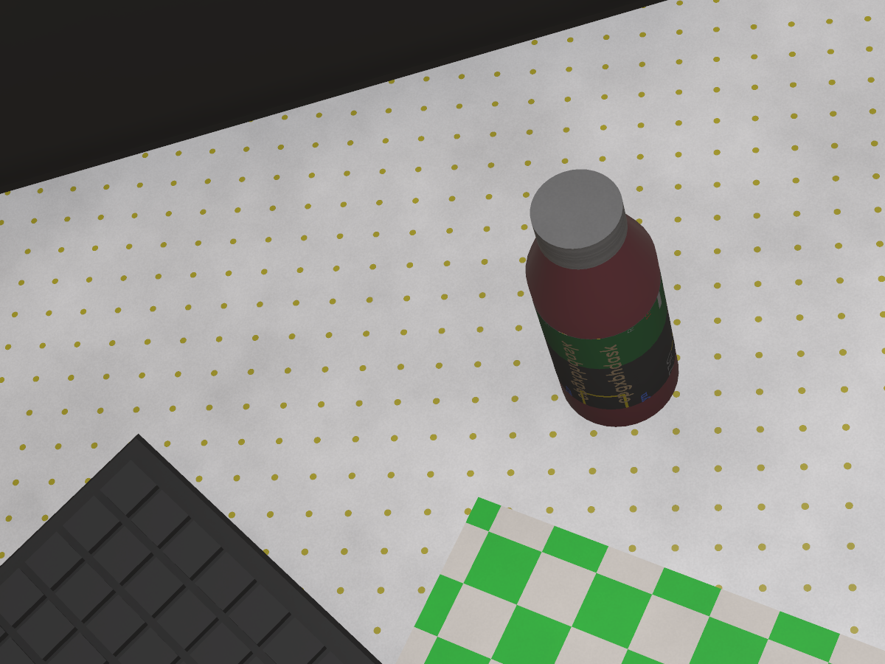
**Question:** So is pixel <608, 232> further from the camera than 100 cm, would you say?
**Answer:** no

**Question:** the camera and pixel <309, 108> more than 30 cm apart?
**Answer:** yes

**Question:** Need depth of the bottle at <600, 301> from the camera.
**Answer:** about 58.7 cm

**Question:** How far do you reckon pixel <54, 128> is from pixel <108, 417>?
**Answer:** about 11.7 cm

